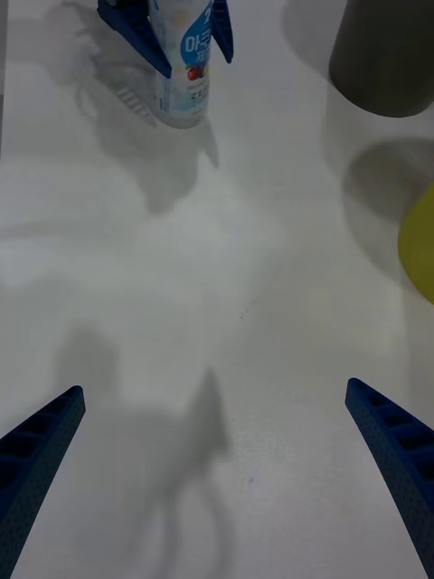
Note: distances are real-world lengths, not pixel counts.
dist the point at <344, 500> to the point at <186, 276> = 9.5 inches
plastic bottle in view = True
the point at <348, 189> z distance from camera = 16.6 inches
